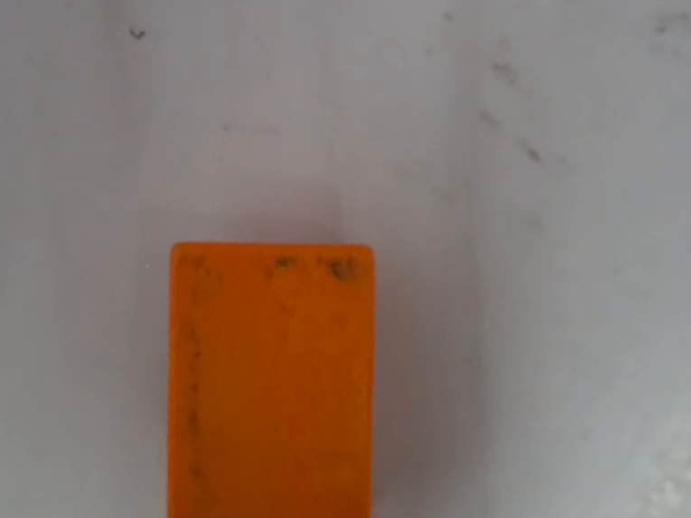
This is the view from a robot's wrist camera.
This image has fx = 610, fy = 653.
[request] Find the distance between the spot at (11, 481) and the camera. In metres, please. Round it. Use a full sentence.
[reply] The z-distance from the camera to the spot at (11, 481) is 0.12 metres.
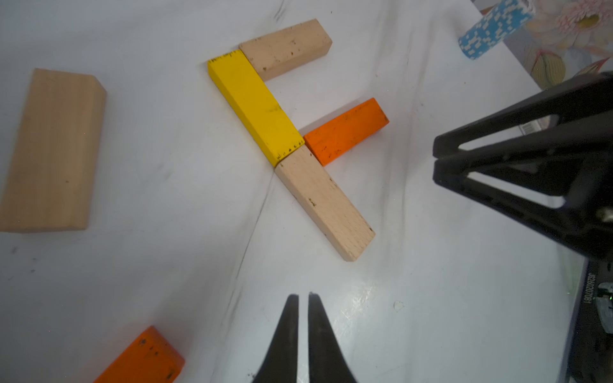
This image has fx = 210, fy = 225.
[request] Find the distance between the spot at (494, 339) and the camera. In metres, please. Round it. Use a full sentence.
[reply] The z-distance from the camera to the spot at (494, 339) is 0.20 metres.
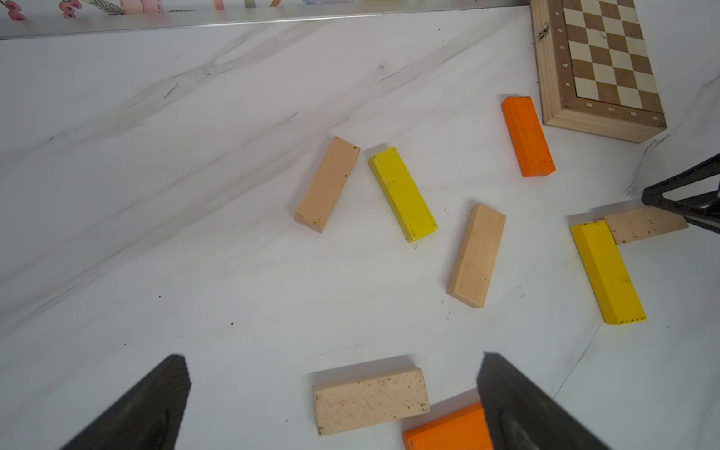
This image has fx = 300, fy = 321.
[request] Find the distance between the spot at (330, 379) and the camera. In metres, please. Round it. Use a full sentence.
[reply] The z-distance from the camera to the spot at (330, 379) is 0.26 metres.
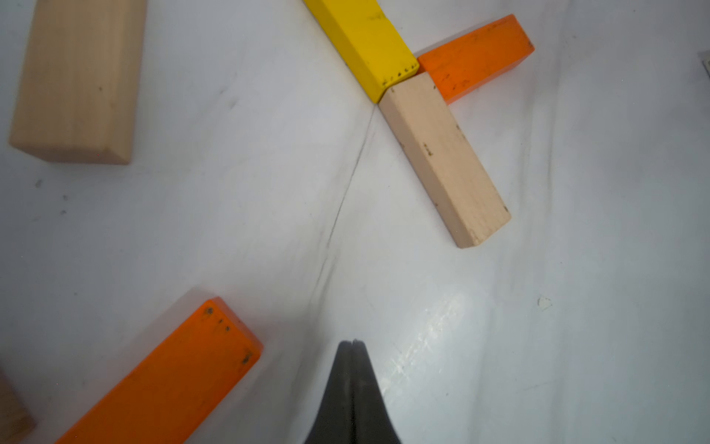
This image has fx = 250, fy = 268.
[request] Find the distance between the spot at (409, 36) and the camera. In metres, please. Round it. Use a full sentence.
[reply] The z-distance from the camera to the spot at (409, 36) is 0.16 metres.
